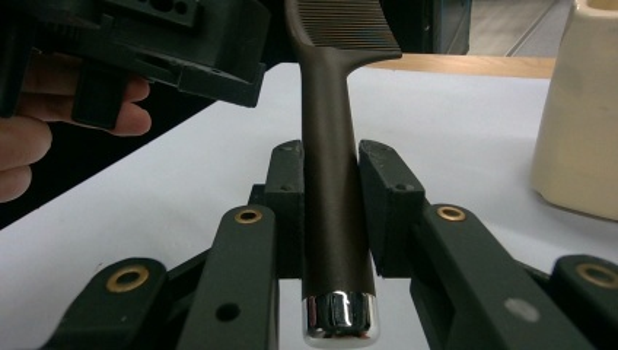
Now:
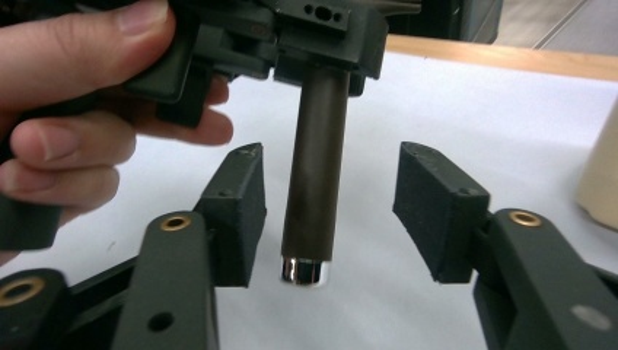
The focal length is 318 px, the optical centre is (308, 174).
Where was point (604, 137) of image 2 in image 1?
[542, 126]
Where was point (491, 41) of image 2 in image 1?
[464, 53]
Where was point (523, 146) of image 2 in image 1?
[485, 143]
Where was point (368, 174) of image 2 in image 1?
hidden
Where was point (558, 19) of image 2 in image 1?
[524, 30]
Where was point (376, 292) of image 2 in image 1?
hidden
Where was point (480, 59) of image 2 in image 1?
[445, 68]
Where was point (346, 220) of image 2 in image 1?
hidden
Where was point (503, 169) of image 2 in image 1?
[467, 165]
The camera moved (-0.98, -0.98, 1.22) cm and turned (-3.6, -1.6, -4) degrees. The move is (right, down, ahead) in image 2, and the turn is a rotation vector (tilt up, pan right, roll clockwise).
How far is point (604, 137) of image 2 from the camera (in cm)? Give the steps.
In image 1: (542, 126)
Lens distortion: small
With the camera's turn undone = (542, 126) rotated by (3.6, 1.6, 4) degrees = (562, 121)
Parallax in x = 562 - 604 = -42 px
Pixels from centre = 562 - 308 = 254 px
Depth = (focal length × move right - pixels from centre × move ahead) / parallax = (318 × (-0.98) - 254 × 1.22) / (-42) = (-311.64 - 309.88) / (-42) = -621.52 / (-42) = 14.8 cm
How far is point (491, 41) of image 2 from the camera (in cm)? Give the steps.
In image 1: (464, 53)
Lens distortion: small
With the camera's turn undone = (464, 53) rotated by (3.6, 1.6, 4) degrees = (489, 40)
Parallax in x = 489 - 491 = -2 px, too small to triangulate
Estimated depth ≈ 171.7 cm
